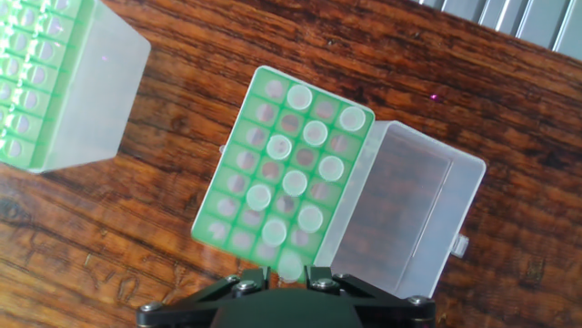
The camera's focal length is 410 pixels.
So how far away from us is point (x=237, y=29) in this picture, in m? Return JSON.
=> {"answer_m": 0.400}
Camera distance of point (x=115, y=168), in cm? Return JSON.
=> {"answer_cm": 40.5}
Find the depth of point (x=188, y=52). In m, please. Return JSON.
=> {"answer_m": 0.401}
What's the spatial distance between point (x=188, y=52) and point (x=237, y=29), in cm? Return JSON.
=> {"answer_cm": 5.3}
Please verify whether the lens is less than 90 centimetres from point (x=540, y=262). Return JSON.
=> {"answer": true}
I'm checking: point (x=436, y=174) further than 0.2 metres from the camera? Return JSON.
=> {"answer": true}
